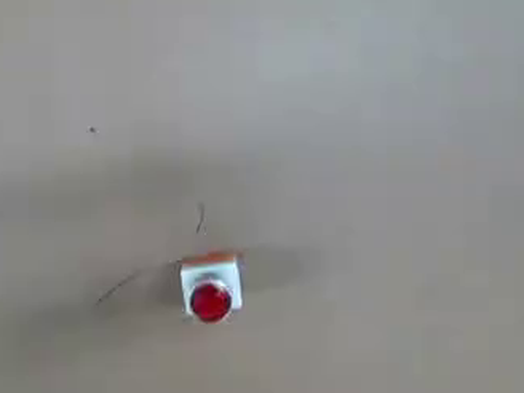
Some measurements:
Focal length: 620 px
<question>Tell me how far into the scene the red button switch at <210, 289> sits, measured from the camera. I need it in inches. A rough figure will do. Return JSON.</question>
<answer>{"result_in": 15}</answer>
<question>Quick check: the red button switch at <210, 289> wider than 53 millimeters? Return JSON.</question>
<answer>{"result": false}</answer>
